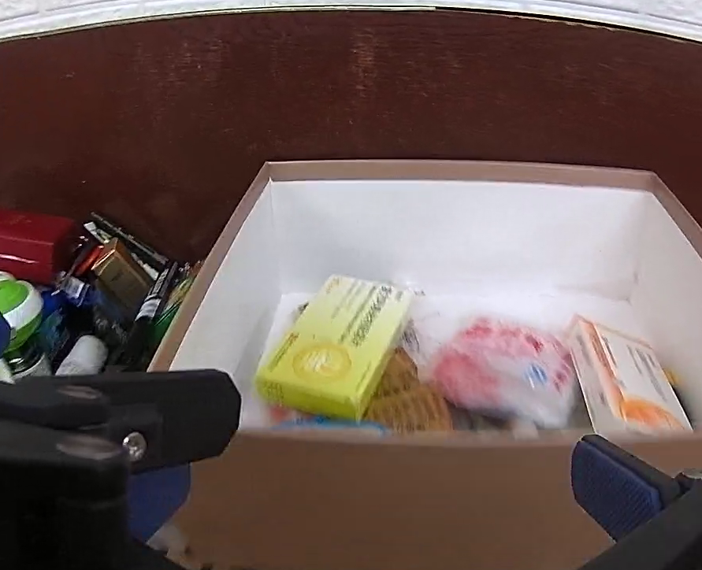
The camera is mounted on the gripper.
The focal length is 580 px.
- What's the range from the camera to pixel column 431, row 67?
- Its depth is about 40.2 centimeters.
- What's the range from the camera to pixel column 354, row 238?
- Its depth is about 46.1 centimeters.
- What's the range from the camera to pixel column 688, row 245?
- Its depth is about 34.4 centimeters.
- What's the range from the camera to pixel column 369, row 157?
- Its depth is about 43.9 centimeters.
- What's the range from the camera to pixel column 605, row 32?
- Its depth is about 37.3 centimeters.
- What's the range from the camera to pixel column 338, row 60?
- Its depth is about 40.6 centimeters.
